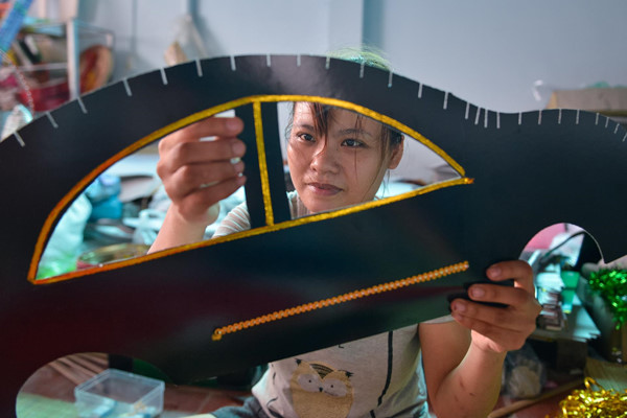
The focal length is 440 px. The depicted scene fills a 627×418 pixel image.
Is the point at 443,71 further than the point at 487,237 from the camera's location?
Yes

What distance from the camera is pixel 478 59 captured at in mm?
2490

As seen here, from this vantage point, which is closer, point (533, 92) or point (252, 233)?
point (252, 233)

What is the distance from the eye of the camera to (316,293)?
488 millimetres

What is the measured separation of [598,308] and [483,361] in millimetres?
920

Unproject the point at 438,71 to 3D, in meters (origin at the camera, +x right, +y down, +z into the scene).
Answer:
(0.73, -0.80, 2.56)

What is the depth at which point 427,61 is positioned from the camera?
2.56 m

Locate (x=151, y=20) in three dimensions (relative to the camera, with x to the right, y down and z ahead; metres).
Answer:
(-1.16, -1.35, 3.16)

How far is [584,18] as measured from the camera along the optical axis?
2324mm

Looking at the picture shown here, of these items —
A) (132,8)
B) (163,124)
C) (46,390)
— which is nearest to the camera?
(163,124)

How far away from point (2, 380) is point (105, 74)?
2.97 meters

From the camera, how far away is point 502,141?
485mm

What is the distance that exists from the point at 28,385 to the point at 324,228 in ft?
5.58

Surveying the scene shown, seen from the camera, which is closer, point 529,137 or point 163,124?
point 163,124

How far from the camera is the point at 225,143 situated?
0.43 meters

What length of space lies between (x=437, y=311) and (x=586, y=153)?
250 mm

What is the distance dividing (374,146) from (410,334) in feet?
1.59

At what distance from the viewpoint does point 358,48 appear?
2.24 feet

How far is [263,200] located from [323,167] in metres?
0.09

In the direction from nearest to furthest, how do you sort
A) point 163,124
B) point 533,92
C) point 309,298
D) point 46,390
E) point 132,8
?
point 163,124 < point 309,298 < point 46,390 < point 533,92 < point 132,8

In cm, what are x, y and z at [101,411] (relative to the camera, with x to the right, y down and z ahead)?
(-74, 70, 154)

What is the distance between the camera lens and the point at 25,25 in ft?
8.82

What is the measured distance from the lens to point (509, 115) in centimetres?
48
